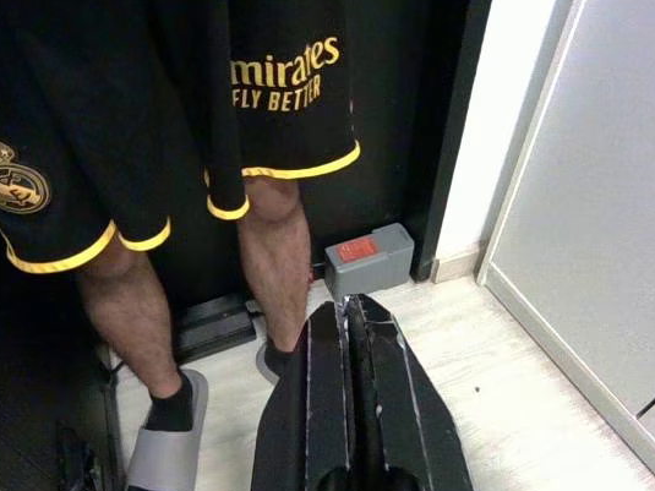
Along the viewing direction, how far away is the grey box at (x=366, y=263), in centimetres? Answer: 99.3 cm.
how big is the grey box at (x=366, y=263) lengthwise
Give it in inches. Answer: 7.4 in.
